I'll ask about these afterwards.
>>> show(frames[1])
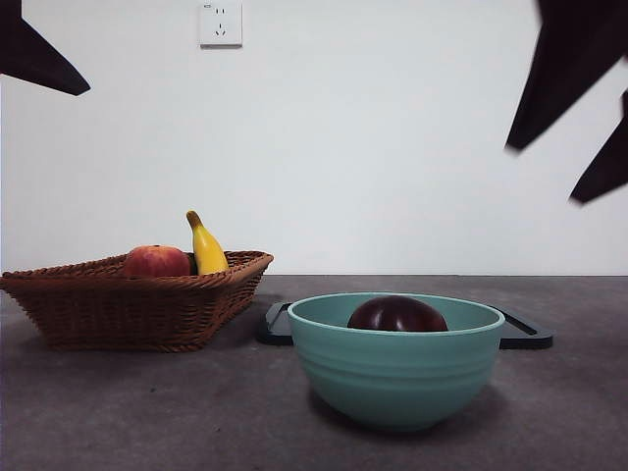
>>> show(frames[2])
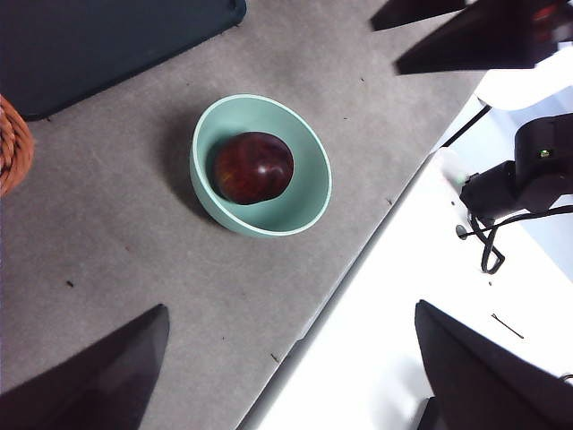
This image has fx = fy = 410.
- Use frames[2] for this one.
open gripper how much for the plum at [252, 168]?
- approx. 65 mm
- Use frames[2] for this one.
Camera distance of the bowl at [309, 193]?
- approx. 359 mm
